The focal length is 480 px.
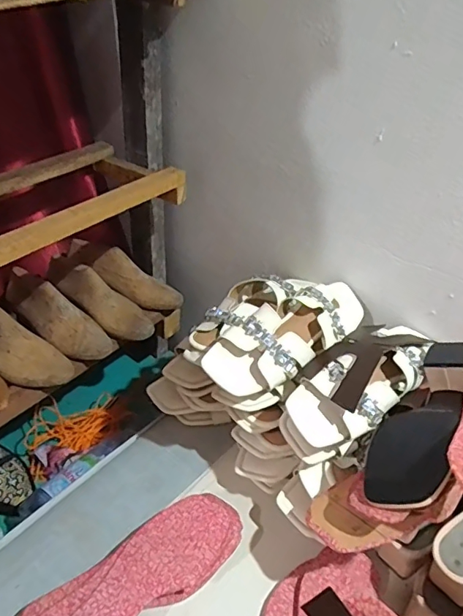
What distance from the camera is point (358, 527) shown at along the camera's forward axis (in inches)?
19.09

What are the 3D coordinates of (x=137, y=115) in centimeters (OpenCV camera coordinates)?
(-14.9, -30.7, 76.3)

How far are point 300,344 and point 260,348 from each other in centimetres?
5.2

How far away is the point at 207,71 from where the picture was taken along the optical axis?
2.350 ft

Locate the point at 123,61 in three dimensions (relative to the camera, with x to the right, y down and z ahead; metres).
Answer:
(-0.163, -0.373, 0.724)

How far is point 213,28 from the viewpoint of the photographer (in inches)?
26.59

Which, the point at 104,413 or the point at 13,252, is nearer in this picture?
the point at 13,252

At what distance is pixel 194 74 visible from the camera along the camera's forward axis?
0.732 metres

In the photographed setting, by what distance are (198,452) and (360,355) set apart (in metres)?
0.303

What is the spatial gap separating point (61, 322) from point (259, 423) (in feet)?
1.209

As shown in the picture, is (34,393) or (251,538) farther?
(34,393)

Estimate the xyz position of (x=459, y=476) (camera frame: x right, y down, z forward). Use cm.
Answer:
(19.8, 14.7, 41.4)

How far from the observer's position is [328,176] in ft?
2.217

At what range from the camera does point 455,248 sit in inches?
23.21

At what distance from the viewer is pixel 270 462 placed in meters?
0.630

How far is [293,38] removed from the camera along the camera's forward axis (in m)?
0.614

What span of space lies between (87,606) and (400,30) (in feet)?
2.307

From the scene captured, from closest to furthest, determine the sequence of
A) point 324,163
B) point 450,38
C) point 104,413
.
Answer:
point 450,38
point 324,163
point 104,413

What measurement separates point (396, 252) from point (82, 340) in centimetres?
48.8

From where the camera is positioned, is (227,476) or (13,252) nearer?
(13,252)

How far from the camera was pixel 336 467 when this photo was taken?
22.36 inches

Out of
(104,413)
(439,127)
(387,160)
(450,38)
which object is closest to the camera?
(450,38)

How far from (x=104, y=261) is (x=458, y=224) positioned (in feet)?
1.954
